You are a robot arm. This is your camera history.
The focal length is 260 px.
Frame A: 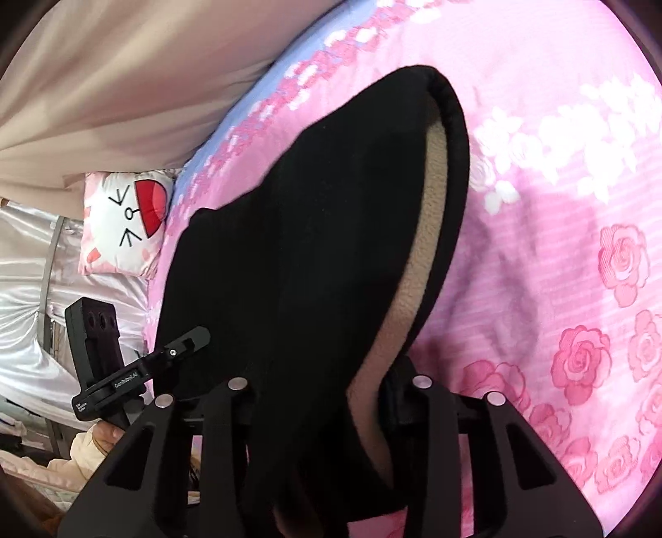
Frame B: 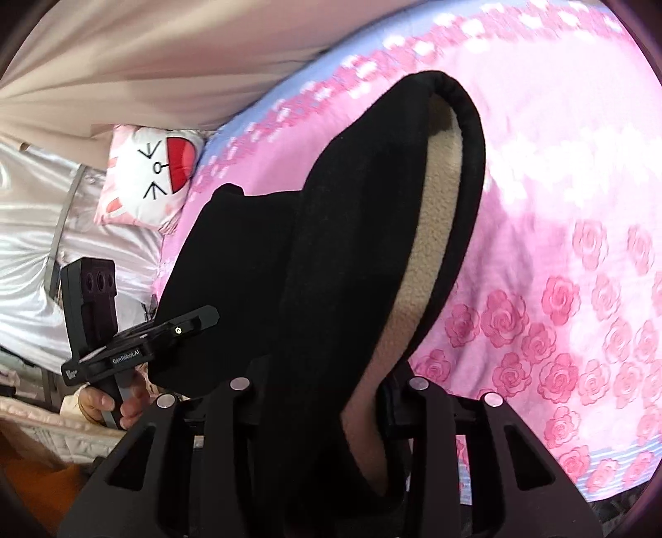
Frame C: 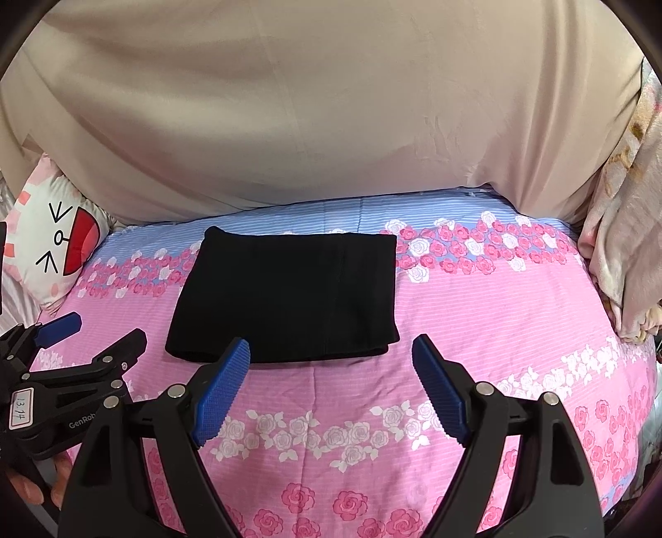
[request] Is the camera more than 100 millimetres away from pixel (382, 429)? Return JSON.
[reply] {"result": true}
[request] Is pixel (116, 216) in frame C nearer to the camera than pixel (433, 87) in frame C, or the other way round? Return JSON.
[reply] {"result": "pixel (433, 87) in frame C"}
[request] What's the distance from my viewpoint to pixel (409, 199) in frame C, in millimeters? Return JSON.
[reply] {"result_mm": 385}
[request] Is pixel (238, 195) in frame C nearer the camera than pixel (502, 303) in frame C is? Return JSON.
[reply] {"result": false}
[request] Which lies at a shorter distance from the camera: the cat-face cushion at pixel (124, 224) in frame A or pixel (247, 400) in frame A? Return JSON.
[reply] {"result": "pixel (247, 400) in frame A"}
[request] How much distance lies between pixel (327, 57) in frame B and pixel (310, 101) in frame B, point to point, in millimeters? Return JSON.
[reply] {"result_mm": 125}
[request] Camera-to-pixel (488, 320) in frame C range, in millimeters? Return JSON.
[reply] {"result_mm": 238}
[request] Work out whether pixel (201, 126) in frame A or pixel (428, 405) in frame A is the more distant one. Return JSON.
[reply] {"result": "pixel (201, 126) in frame A"}
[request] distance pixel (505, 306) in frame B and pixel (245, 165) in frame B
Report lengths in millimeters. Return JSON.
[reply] {"result_mm": 431}
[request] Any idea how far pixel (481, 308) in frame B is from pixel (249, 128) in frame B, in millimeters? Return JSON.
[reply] {"result_mm": 530}
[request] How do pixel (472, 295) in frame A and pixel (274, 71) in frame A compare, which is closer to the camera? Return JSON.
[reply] {"result": "pixel (472, 295) in frame A"}
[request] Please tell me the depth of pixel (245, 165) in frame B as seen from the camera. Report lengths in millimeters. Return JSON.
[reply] {"result_mm": 409}
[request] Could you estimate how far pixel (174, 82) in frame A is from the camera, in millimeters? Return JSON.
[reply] {"result_mm": 295}
